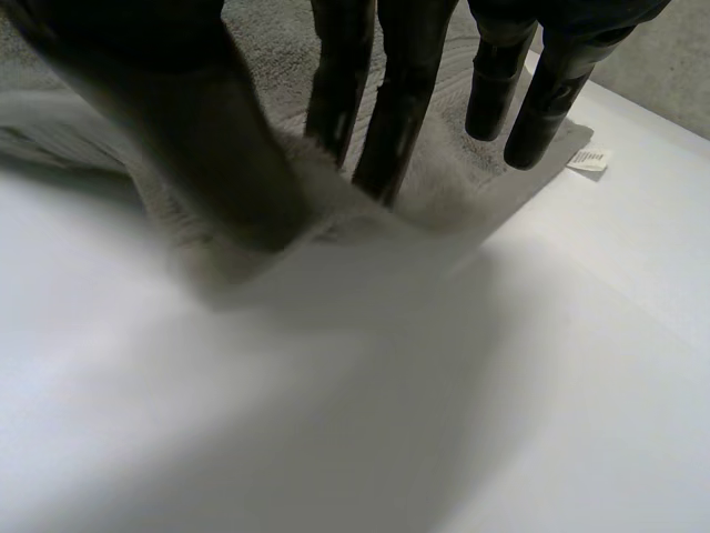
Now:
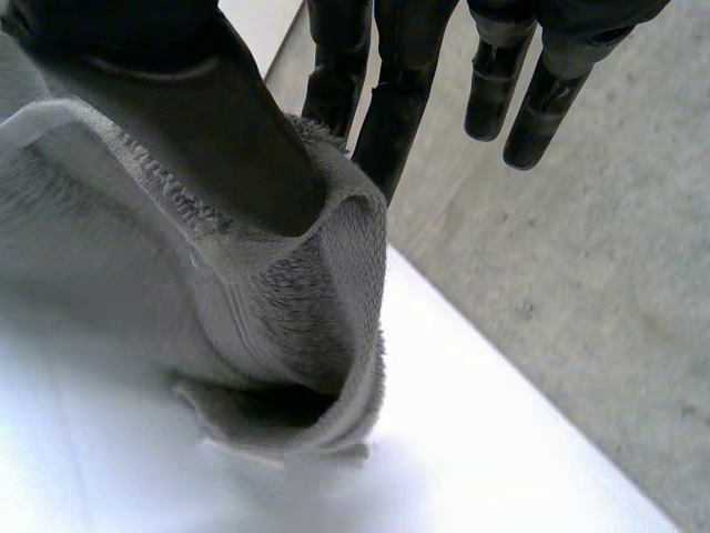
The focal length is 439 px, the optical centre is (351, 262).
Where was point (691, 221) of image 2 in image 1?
out of view
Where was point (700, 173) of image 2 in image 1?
out of view
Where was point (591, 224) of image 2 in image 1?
out of view
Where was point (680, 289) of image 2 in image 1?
out of view
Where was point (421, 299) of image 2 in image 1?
[623, 108]
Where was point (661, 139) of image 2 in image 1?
out of view
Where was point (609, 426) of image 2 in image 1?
out of view
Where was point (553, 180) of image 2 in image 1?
out of view
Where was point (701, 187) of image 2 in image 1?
out of view
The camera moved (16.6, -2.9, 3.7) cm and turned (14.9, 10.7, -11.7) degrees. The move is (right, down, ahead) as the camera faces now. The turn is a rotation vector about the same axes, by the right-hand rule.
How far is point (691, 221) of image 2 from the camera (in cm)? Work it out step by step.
In image 1: out of view, so can't triangulate
Depth by eye ~ 49.7 cm
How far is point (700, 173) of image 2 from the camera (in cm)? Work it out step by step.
In image 1: out of view, so can't triangulate
Depth by eye ~ 49.6 cm
